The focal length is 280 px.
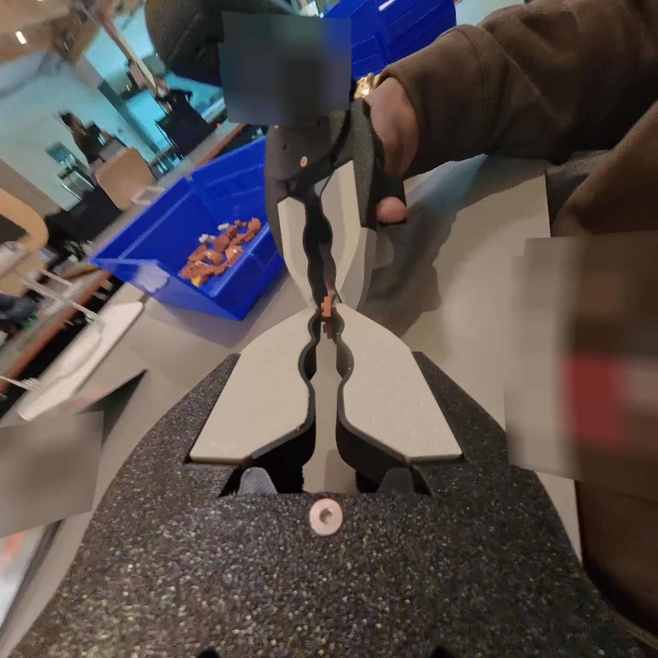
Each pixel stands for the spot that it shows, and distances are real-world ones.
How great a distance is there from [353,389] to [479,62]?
0.853ft

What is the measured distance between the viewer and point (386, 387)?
82 millimetres

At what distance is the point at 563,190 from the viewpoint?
0.221 meters

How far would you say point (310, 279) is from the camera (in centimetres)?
18.9

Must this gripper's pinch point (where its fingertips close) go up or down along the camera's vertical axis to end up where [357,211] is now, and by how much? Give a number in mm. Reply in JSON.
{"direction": "up", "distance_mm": 59}

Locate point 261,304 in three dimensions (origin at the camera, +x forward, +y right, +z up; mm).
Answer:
(311, -76, 27)

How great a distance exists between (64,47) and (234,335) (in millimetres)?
8165

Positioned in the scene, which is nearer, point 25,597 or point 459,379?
point 459,379

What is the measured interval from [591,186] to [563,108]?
0.279ft

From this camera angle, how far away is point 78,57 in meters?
4.950

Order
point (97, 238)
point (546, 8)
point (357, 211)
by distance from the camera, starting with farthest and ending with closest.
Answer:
point (97, 238)
point (546, 8)
point (357, 211)

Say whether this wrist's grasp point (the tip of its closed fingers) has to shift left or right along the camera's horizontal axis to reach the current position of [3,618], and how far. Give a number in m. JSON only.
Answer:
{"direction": "left", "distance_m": 0.244}

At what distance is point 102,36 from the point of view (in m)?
4.869

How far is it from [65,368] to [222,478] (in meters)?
0.564

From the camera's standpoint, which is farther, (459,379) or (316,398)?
(316,398)

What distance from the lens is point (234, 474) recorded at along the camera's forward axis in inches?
2.39

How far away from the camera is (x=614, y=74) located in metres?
0.192

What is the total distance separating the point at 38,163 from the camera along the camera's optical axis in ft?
14.873

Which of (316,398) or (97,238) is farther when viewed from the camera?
(97,238)

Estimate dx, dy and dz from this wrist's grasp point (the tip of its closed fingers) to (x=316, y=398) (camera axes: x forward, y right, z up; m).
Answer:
(0.057, -0.008, -0.060)

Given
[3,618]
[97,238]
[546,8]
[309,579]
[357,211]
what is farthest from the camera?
[97,238]

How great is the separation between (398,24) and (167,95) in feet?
17.727

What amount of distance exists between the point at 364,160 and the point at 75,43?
8173 mm

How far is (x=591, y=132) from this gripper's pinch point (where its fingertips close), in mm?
265

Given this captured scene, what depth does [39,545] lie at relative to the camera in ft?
0.769

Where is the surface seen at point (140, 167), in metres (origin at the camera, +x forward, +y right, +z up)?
(1.739, -1.189, 1.018)

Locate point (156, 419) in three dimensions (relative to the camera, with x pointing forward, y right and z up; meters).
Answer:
(0.275, -0.172, -0.090)
